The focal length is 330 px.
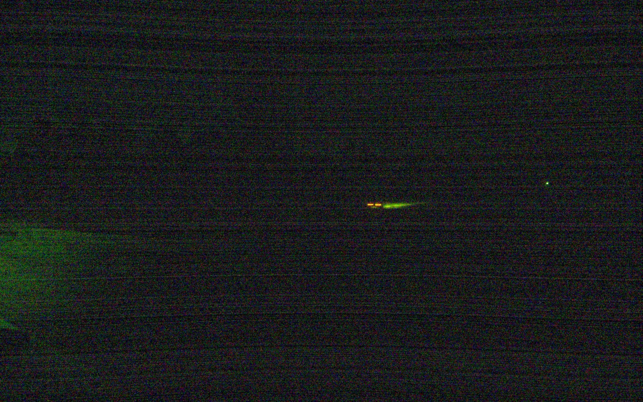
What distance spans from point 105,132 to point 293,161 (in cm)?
4347

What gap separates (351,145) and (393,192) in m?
14.1

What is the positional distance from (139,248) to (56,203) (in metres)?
24.7

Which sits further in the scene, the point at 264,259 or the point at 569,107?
the point at 264,259

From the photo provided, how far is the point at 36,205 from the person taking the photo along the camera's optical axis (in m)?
31.2

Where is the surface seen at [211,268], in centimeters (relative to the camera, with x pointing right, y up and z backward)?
(-224, -119, -665)

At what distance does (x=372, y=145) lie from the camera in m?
78.1

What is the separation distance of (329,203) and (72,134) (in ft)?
148

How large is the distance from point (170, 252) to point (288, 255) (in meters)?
4.17

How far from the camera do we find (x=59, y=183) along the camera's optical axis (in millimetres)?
28700

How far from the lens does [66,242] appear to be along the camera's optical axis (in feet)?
37.7

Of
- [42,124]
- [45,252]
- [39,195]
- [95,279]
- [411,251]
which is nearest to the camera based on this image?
[95,279]

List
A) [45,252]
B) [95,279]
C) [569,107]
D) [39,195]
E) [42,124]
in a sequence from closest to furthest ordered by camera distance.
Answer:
[569,107] → [95,279] → [45,252] → [39,195] → [42,124]

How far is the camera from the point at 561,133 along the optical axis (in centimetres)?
501

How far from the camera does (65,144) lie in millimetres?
54992

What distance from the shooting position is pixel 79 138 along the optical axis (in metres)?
57.1

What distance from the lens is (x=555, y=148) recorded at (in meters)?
4.87

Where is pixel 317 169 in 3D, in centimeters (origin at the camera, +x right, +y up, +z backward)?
(-87, 725, -6491)

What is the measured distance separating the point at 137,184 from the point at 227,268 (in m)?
19.6

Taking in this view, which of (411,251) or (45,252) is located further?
(45,252)

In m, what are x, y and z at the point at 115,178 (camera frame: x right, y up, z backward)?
(-15.84, 2.14, -25.19)

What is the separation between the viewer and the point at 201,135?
196 feet

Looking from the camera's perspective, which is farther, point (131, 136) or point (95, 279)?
point (131, 136)
